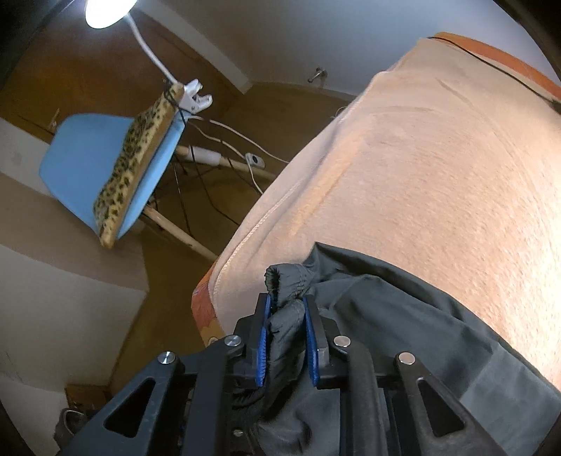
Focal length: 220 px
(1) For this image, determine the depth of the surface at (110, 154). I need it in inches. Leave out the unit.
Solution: 20.0
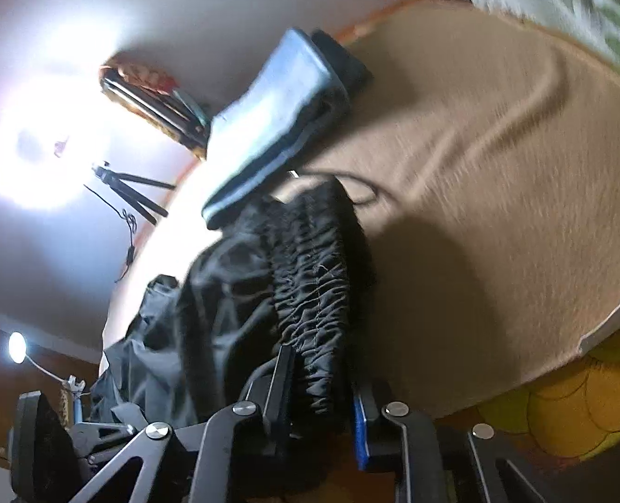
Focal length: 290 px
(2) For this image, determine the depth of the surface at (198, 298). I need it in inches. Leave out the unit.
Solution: 6.6
